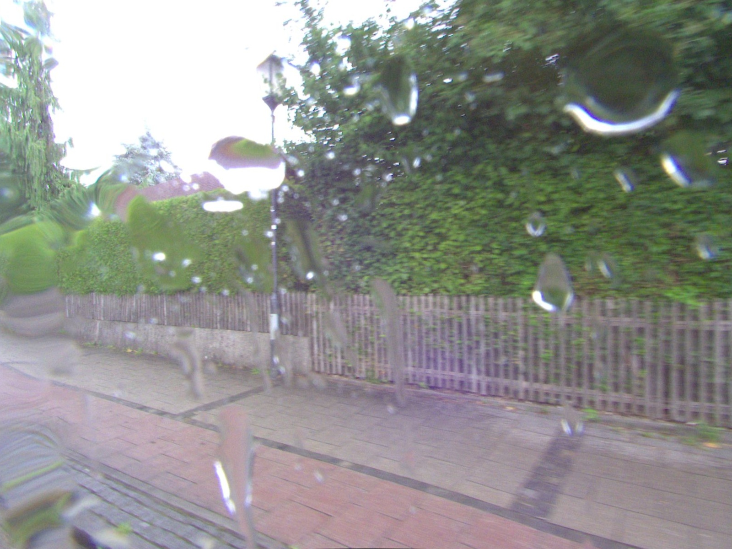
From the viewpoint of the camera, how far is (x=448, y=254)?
16.4 ft

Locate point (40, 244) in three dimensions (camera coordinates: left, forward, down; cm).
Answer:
(820, 1138, -72)

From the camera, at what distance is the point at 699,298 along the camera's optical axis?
3.56 m

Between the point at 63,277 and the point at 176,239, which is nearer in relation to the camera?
the point at 176,239

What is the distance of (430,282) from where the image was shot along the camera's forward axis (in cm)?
496

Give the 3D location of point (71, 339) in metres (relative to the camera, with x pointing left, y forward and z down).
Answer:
(6.71, 10.24, 1.42)

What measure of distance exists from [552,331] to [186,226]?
5824 mm

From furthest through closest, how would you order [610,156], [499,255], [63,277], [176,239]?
[63,277]
[176,239]
[499,255]
[610,156]

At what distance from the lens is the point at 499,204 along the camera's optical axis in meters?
4.61

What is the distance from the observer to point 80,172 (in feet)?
59.1

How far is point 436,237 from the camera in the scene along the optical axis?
4.95 meters

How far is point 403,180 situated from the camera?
5187 millimetres

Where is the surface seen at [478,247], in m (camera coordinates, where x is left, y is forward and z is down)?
(-1.16, 4.64, -0.27)

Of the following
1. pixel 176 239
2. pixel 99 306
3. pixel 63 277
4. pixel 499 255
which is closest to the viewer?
pixel 499 255

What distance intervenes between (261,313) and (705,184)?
209 inches

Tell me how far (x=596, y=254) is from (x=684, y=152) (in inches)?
43.3

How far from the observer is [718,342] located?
3.97m

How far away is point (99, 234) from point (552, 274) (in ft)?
29.4

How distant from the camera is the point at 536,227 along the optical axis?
4.39m

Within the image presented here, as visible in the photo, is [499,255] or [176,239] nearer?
[499,255]

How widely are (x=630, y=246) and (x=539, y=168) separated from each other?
1.05m

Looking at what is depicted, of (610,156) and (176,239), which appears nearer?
(610,156)

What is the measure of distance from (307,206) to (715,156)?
16.3 feet
